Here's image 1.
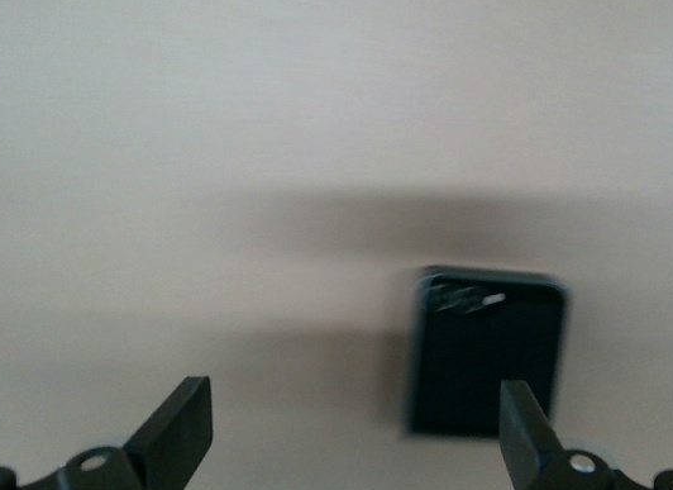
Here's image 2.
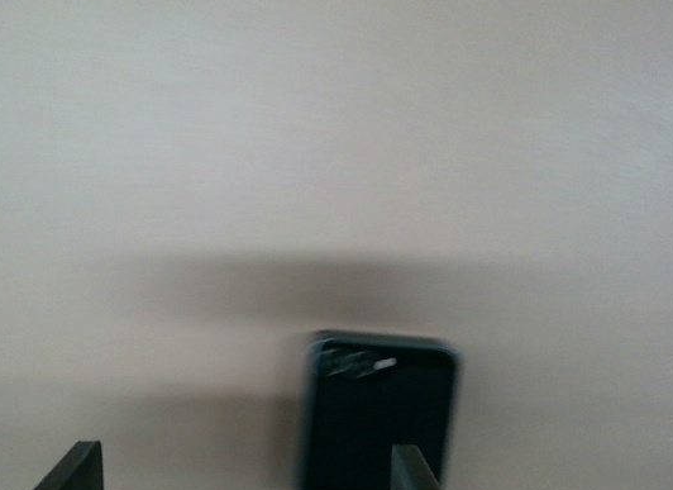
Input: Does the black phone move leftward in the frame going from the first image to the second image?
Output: yes
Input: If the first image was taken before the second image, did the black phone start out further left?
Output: no
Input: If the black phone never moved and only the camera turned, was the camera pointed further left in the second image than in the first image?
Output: no
